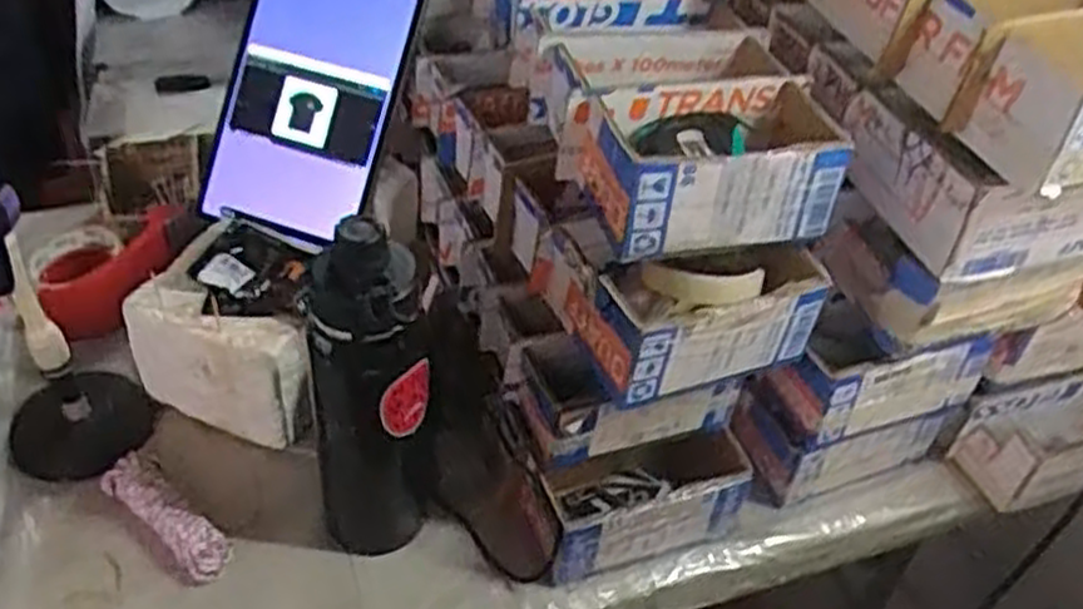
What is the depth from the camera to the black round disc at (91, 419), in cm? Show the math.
Edges: (10, 425), (153, 425)
Real span across the line of sight ≈ 11.9 cm
Apparent span = 153 - 10 = 143 px
Focal length ≈ 950 px
Depth = focal length × real span / apparent span = 950 × 11.9 / 143 = 79.1 cm
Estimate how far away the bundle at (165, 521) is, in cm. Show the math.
Edges: (115, 463), (221, 572)
Real span across the line of sight ≈ 11.4 cm
Apparent span = √((221 - 115)² + (572 - 463)²) = 152 px
Depth = focal length × real span / apparent span = 950 × 11.4 / 152 = 71.2 cm
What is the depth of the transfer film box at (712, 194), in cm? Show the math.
Edges: (579, 179), (853, 145)
Real span across the line of sight ≈ 18.4 cm
Apparent span = √((853 - 579)² + (179 - 145)²) = 276 px
Depth = focal length × real span / apparent span = 950 × 18.4 / 276 = 63.3 cm
